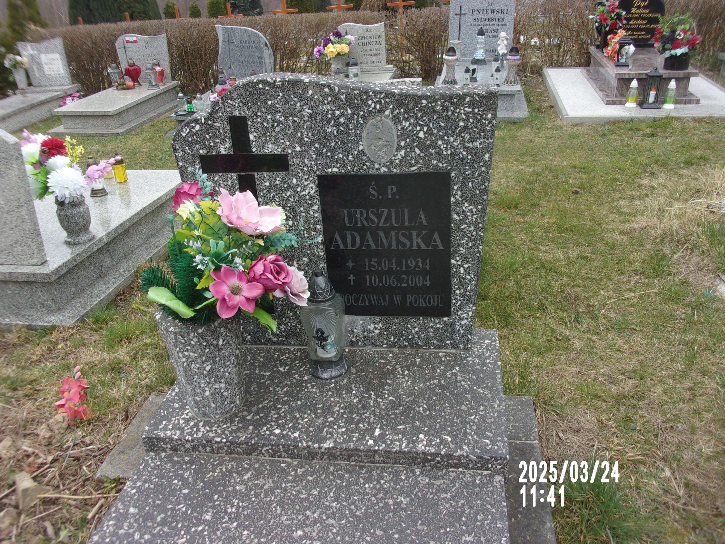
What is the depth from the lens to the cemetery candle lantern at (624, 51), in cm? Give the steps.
Edge pixels: (627, 35), (621, 66)
Physical span parallel to the image plane ≈ 30.7 cm
Span in pixels = √((627 - 621)² + (66 - 35)²) = 32 px
Focal length ≈ 590 px
Distance = focal length · physical span / span in pixels = 590 · 30.7 / 32 = 566.0 cm
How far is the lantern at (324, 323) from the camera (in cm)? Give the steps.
Edge pixels: (318, 268), (327, 379)
Physical span parallel to the image plane ≈ 31.8 cm
Span in pixels = √((327 - 318)² + (379 - 268)²) = 111 px
Distance = focal length · physical span / span in pixels = 590 · 31.8 / 111 = 169.0 cm
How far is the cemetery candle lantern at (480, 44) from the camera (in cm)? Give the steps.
Edge pixels: (482, 27), (475, 64)
Physical span parallel to the image plane ≈ 39.5 cm
Span in pixels = √((482 - 475)² + (64 - 27)²) = 38 px
Distance = focal length · physical span / span in pixels = 590 · 39.5 / 38 = 613.3 cm
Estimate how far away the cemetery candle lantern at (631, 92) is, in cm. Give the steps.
Edge pixels: (635, 78), (630, 107)
Physical span parallel to the image plane ≈ 27.1 cm
Span in pixels = √((635 - 630)² + (107 - 78)²) = 29 px
Distance = focal length · physical span / span in pixels = 590 · 27.1 / 29 = 551.3 cm
